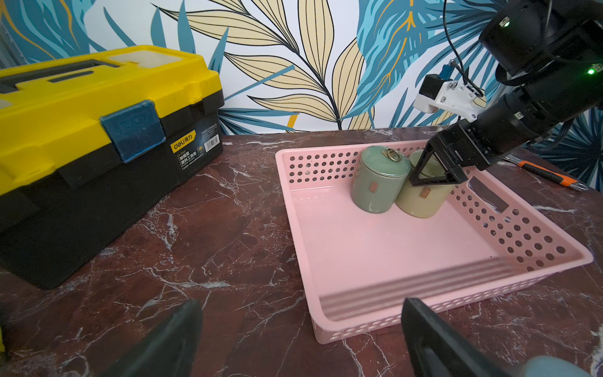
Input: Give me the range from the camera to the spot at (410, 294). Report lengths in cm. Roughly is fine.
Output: 28 cm.
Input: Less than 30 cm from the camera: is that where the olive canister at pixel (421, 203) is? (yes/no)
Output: No.
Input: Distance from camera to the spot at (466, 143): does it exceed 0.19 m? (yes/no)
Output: Yes.
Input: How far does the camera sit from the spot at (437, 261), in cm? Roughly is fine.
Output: 32 cm.
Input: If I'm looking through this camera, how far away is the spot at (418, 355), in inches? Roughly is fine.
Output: 3 in.
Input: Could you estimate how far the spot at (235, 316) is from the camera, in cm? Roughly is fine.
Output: 25 cm.
